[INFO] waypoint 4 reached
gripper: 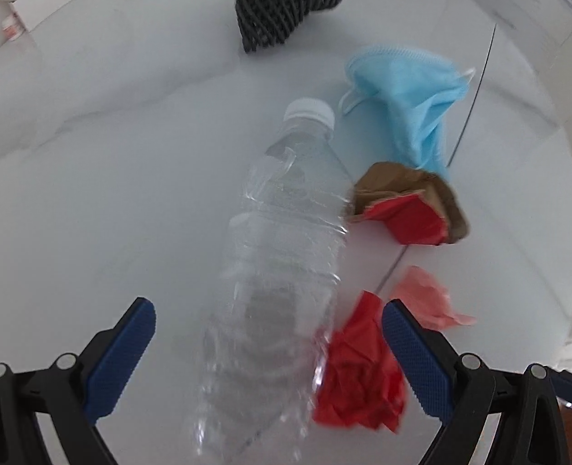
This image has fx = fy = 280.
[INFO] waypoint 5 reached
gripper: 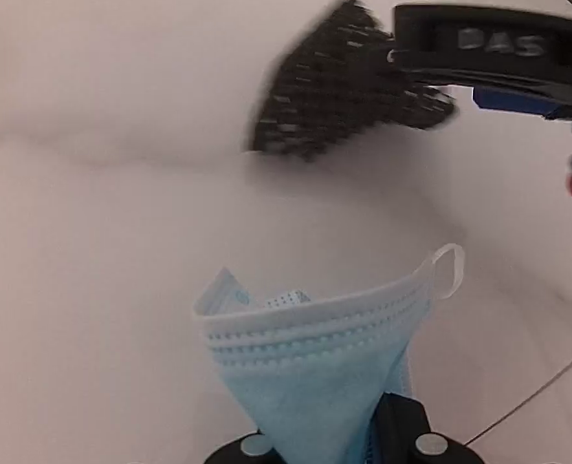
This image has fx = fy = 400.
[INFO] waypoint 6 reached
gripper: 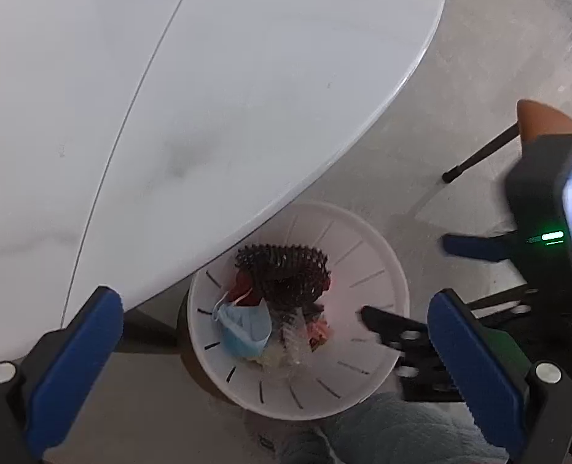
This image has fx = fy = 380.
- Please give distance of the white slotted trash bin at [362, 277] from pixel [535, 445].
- 19.0 inches
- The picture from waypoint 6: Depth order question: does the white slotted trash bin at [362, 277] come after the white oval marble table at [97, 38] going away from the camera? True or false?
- true
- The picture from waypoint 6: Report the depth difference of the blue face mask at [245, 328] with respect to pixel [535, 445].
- 18.3 inches
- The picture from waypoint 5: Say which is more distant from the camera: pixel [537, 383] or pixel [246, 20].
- pixel [246, 20]
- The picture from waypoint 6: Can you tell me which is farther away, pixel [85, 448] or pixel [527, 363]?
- pixel [85, 448]
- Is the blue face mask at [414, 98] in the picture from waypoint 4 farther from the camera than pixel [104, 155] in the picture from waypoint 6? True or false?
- false
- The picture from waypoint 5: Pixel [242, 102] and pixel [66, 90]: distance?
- 5.3 inches
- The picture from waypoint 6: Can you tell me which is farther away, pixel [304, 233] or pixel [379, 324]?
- pixel [304, 233]
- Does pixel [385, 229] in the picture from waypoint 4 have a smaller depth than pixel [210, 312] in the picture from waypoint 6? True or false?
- true
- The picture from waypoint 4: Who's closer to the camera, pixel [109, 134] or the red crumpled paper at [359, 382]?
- the red crumpled paper at [359, 382]
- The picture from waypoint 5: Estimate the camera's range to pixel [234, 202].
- 8.8 inches
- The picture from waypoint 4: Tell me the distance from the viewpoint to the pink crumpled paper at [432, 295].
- 5.9 inches
